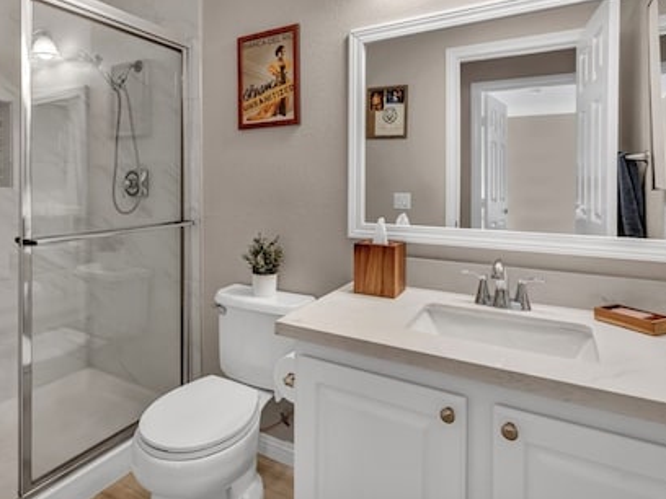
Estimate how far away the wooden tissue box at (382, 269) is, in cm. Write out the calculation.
Edges: (389, 241), (389, 298)
True span ≈ 19.0 cm
Span in pixels = 298 - 241 = 57 px
Focal length ≈ 450 px
Distance from the camera = focal length · true span / span in pixels = 450 · 19.0 / 57 = 150.0 cm
